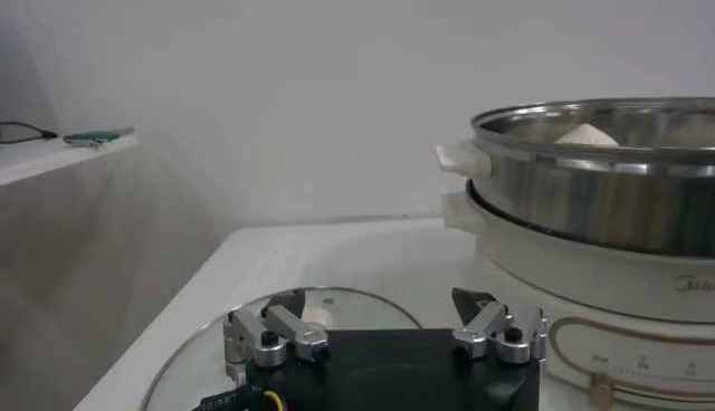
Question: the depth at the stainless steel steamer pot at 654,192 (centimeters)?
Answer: Maybe 23.2 cm.

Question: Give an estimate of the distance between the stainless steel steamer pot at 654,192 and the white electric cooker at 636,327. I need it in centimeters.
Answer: Close to 10.2 cm.

